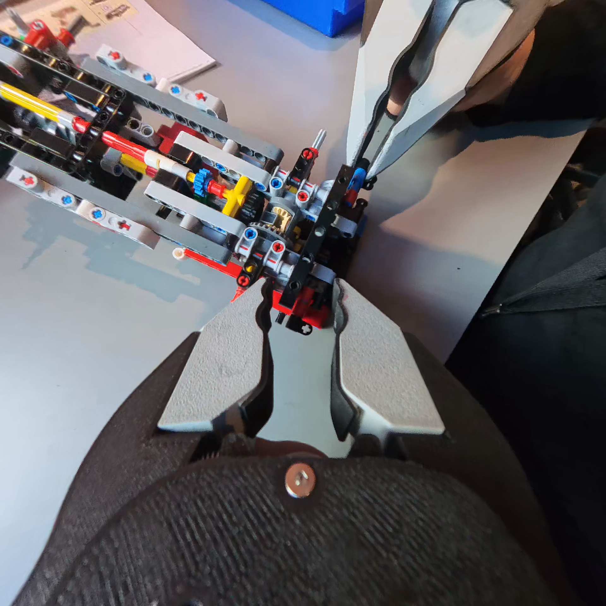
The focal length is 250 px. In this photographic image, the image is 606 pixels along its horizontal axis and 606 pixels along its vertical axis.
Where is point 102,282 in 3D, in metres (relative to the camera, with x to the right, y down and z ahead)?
(-0.143, -0.014, 0.182)

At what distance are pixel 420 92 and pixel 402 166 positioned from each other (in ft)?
0.301

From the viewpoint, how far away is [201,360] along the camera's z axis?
8.1 cm

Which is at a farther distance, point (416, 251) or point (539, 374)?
point (416, 251)

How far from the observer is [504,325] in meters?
0.173

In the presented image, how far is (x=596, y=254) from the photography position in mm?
144

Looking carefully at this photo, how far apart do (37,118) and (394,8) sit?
0.689 ft

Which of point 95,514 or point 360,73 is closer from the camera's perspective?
point 95,514

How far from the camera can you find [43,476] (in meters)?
0.141

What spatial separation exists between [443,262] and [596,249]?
0.271 ft

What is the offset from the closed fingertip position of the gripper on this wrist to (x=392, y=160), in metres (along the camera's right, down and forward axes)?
(0.054, -0.071, 0.001)

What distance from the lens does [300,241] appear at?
0.153m

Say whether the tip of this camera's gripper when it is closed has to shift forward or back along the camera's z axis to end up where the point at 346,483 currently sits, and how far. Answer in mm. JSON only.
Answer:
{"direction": "back", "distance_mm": 103}

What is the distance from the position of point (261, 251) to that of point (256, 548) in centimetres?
12.1

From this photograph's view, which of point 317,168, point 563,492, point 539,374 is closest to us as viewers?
point 563,492

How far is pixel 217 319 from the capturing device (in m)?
0.099

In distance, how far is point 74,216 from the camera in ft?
0.654

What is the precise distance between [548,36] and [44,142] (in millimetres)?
352

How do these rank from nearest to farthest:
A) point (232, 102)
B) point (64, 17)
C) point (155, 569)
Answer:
point (155, 569)
point (232, 102)
point (64, 17)

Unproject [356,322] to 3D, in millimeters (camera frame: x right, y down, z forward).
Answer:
(20, 7, 97)

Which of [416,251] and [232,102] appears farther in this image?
[232,102]

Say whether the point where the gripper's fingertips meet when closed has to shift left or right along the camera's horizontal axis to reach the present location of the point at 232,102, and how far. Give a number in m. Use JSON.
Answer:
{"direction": "left", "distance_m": 0.069}

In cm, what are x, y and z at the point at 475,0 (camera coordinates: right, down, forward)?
(8.9, -15.6, 13.1)

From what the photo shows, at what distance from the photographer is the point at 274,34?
0.289 metres

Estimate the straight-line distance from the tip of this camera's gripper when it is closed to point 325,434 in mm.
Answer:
96

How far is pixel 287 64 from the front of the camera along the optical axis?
0.890ft

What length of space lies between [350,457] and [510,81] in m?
0.282
